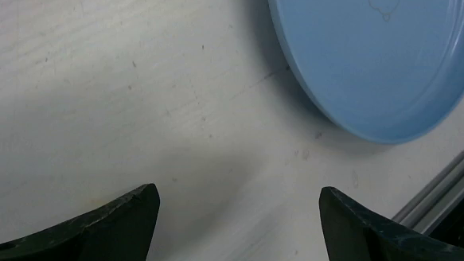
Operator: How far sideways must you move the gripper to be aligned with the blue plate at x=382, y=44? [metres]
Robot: 0.096 m to the right.
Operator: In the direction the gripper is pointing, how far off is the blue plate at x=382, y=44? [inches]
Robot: 4.5 in ahead.
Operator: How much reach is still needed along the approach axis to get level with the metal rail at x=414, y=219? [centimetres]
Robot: Around 5.3 cm forward.
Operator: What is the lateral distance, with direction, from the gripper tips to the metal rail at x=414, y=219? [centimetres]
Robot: My estimate is 15.3 cm to the right.
